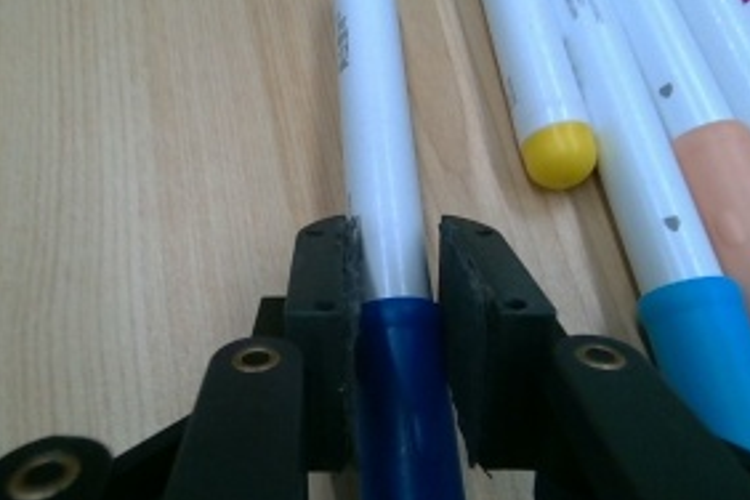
Width of the yellow cap at (557, 150) please. (in cm)
Answer: 1.5 cm
From the camera, how far is the blue-capped marker at (695, 320)? (in cm)
Answer: 10.0 cm
